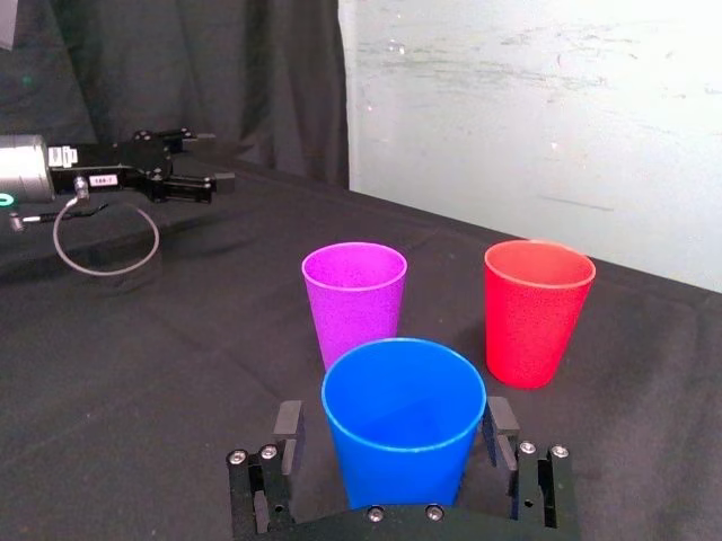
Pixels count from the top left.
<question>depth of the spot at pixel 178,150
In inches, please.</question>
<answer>It's 18.1 inches away.</answer>
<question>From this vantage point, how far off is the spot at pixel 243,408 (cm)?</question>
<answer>That's 27.7 centimeters.</answer>
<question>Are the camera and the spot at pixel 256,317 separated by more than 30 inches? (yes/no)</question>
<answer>no</answer>
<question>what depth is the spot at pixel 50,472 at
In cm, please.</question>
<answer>Close to 23.7 centimeters.</answer>
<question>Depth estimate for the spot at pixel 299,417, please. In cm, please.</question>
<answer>Depth: 16.6 centimeters.</answer>
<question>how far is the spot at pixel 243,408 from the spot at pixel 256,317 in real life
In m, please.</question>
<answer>approx 0.105 meters</answer>
